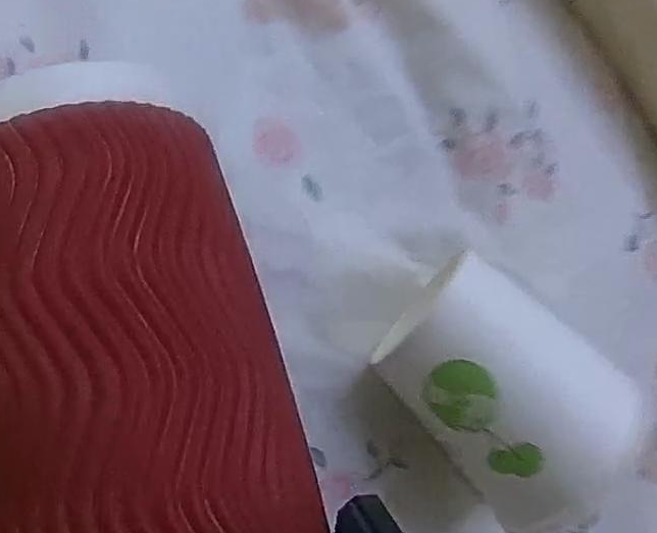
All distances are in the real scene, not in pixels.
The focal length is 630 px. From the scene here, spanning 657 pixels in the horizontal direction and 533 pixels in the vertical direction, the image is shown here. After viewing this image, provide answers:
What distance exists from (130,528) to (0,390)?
1.19 inches

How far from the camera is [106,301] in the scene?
92 millimetres

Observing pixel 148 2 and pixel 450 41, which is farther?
pixel 450 41

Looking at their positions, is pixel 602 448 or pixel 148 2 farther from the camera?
pixel 148 2

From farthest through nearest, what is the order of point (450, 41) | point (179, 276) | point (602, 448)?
1. point (450, 41)
2. point (602, 448)
3. point (179, 276)

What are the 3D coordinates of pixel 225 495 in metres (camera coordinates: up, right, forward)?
(-0.034, -0.014, 0.088)

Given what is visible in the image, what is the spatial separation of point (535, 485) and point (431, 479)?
0.05 metres

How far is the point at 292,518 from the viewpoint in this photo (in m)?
0.10

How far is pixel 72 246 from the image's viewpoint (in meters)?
0.09

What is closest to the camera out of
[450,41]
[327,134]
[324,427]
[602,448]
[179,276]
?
[179,276]

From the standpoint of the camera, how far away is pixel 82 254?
0.09 metres

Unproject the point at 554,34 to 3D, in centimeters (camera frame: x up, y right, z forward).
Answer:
(11.2, 11.6, 27.9)

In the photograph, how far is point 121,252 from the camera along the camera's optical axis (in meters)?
0.10

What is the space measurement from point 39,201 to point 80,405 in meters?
0.04

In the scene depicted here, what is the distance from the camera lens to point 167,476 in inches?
3.35

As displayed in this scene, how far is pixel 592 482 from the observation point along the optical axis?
0.18m

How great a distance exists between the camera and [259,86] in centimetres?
22.6

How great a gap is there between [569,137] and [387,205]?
0.329ft

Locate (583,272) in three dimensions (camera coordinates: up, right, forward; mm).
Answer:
(0, 112, 257)

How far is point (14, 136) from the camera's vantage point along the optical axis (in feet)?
0.32

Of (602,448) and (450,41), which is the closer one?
(602,448)

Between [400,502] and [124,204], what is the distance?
16.4cm

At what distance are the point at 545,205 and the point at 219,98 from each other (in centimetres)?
13.8
